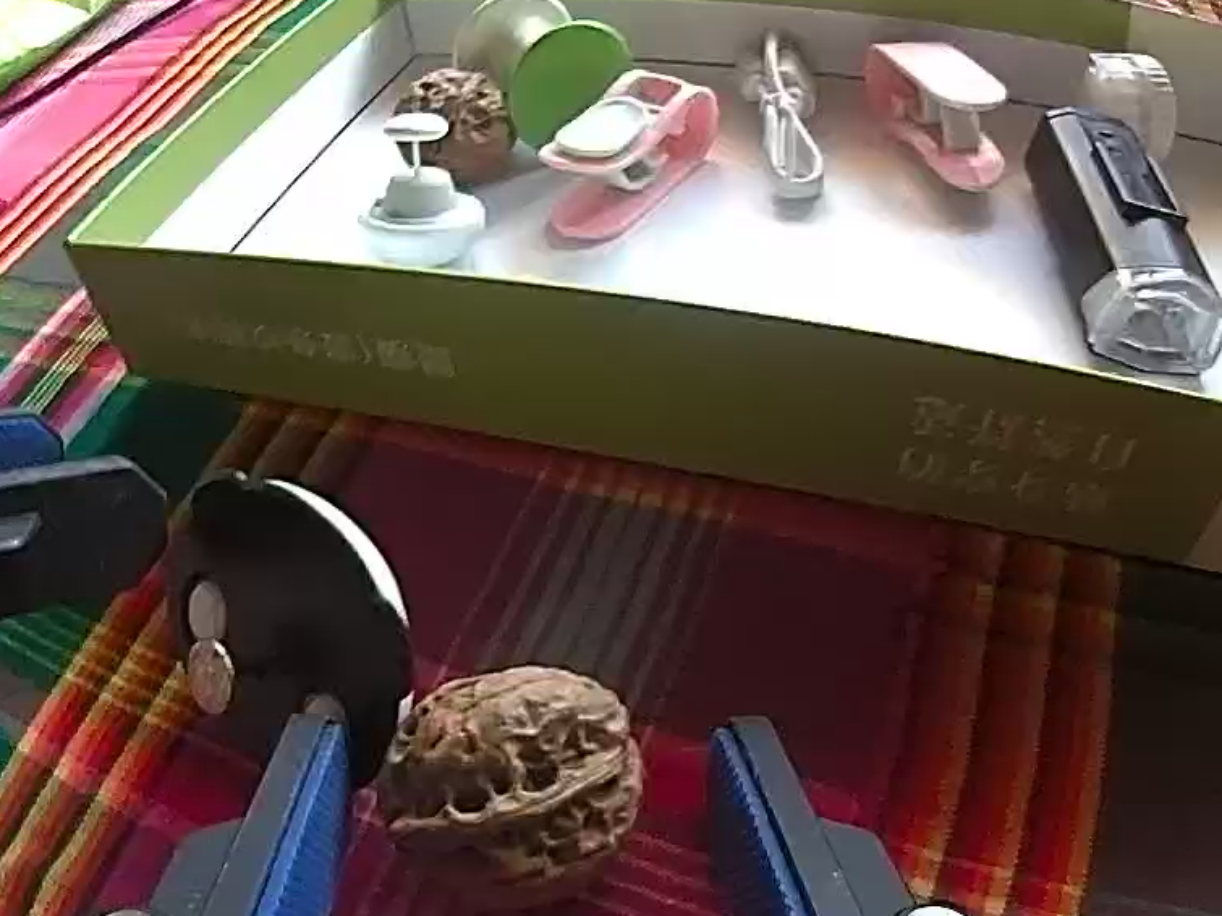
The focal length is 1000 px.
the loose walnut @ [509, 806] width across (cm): 3.0
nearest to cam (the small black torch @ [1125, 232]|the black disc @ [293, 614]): black disc
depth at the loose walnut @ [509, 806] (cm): 10.7
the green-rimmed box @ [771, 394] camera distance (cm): 14.0
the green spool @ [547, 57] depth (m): 0.206
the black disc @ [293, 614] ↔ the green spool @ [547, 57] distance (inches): 5.6
